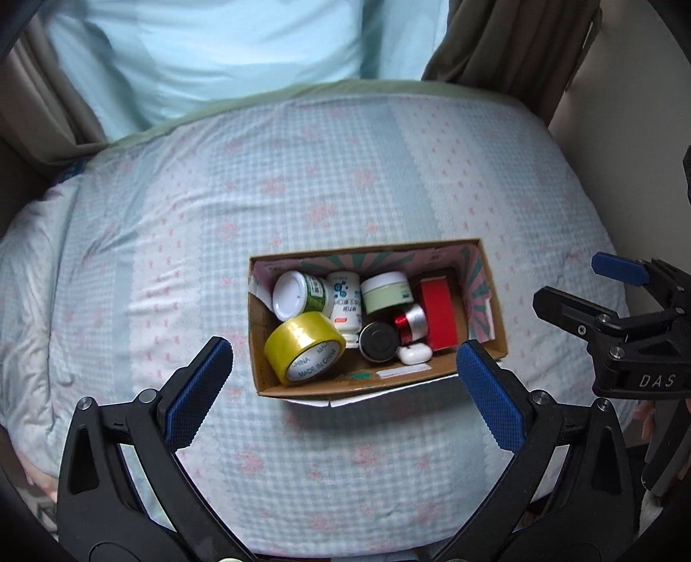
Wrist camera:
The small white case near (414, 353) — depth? About 35.1 centimeters
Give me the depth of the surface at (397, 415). About 36.0 centimeters
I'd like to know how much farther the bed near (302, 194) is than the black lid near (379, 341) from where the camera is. About 12.4 centimeters
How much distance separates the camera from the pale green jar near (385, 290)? About 36.8 centimeters
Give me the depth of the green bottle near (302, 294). About 34.9 centimeters
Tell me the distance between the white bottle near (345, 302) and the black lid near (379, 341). About 7.4 centimeters
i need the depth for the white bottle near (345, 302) About 38.0 centimeters
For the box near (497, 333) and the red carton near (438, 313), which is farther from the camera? The red carton
